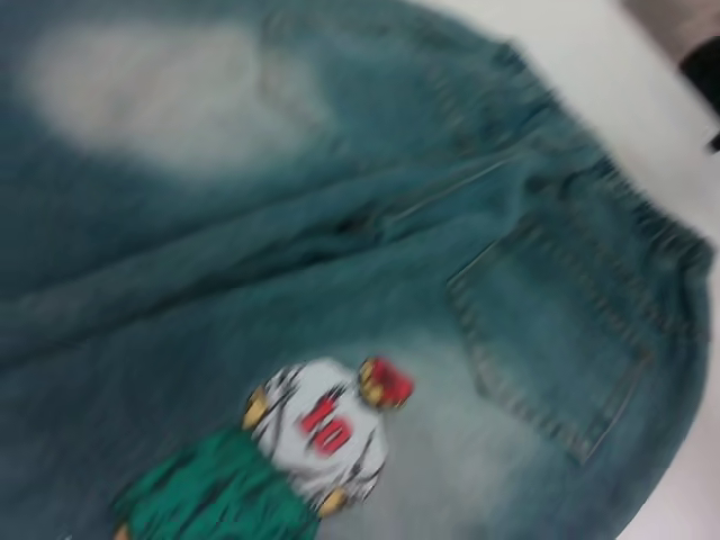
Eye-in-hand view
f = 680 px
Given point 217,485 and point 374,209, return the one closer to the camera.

In this photo, of point 217,485 and point 374,209, the one closer to the camera is point 217,485.

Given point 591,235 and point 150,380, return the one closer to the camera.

In this photo, of point 591,235 and point 150,380, the one closer to the camera is point 150,380.

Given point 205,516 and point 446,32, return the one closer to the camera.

In this photo, of point 205,516 and point 446,32, the one closer to the camera is point 205,516.

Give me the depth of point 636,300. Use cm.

The range from the camera to point 636,300 is 45.5 centimeters.

